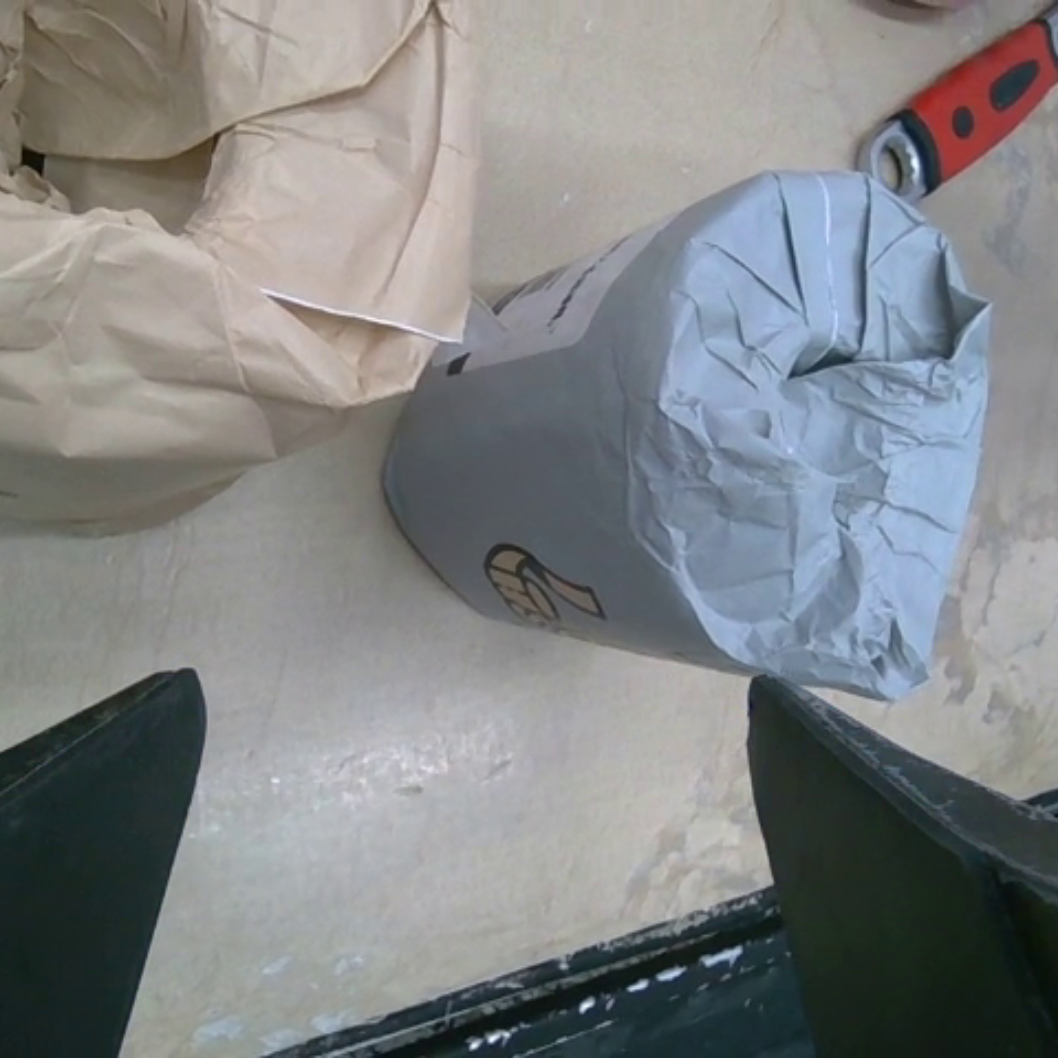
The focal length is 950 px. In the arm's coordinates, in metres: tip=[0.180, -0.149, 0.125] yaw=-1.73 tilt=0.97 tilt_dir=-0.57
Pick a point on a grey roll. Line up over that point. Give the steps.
Grey roll: pixel (743, 463)
Where the gripper would land: (261, 630)
Error right in the image ≈ 0.052 m
Error up in the image ≈ 0.038 m
Image right, in the arm's axes = (cos(yaw), sin(yaw)) = (cos(-1.73), sin(-1.73)) = (-0.159, -0.987)
Image up, in the arm's axes = (-sin(yaw), cos(yaw)) = (0.987, -0.159)
Move = error right * image right + error up * image up = 0.052 * (-0.159, -0.987) + 0.038 * (0.987, -0.159) = (0.029, -0.057) m
Goal = tip + move = (0.180, -0.149) + (0.029, -0.057) = (0.209, -0.206) m
Length of the move = sqrt(0.029^2 + (-0.057)^2) = 0.064 m
Lined up to begin with (within 0.02 m)? 0.064 >= 0.02, so no
